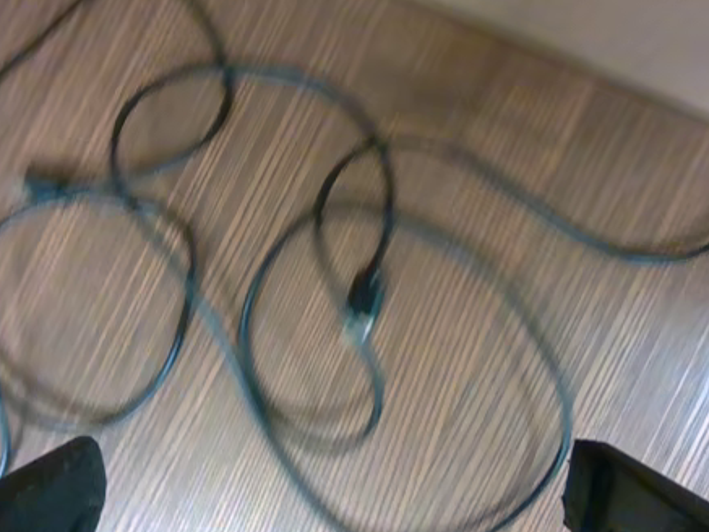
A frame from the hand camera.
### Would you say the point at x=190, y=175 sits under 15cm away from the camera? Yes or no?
no

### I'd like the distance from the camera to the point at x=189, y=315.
Around 23.8cm.

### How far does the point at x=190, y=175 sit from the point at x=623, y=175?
19.8cm or so.

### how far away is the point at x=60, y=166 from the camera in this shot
Somewhere near 24.5cm.

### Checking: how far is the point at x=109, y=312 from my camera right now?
It's roughly 23.9cm from the lens.

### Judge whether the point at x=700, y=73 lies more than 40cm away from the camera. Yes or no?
no

